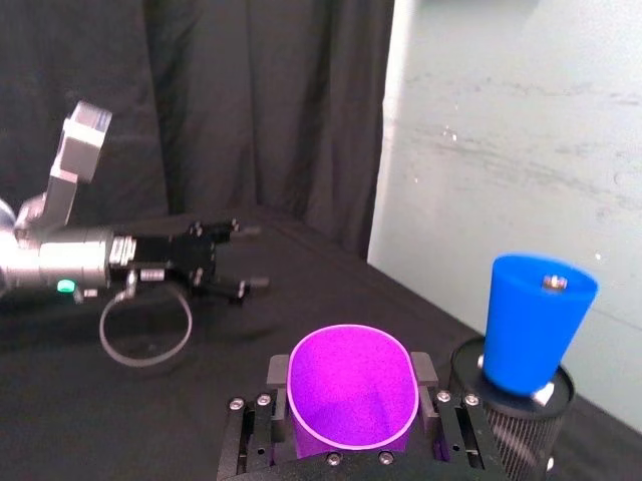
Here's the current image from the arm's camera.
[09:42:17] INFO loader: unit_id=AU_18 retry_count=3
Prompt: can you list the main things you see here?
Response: there's a robot arm, two cups, a black mesh holder under one of them, gripper fingers, a dark covered table, a curtain and a pale wall.

Prompt: Checking: how far is the spot at x=201, y=15 from my camera right now?
Response: That's 71.1cm.

Prompt: Based on this photo, what's the distance between the purple cup located at x=351, y=385 and the blue cup located at x=534, y=321?
Response: Looks like 13.0cm.

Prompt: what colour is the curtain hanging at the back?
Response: the curtain at the back is black.

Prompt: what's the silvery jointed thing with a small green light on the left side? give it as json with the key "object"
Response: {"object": "robot arm"}

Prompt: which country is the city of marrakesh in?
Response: morocco

Prompt: Are the camera and the blue cup located at x=534, y=321 separated by more than 10cm? Write 1 for yes and 0 for no.
Response: 1

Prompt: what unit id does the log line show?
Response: the unit id in the log line is AU_18.

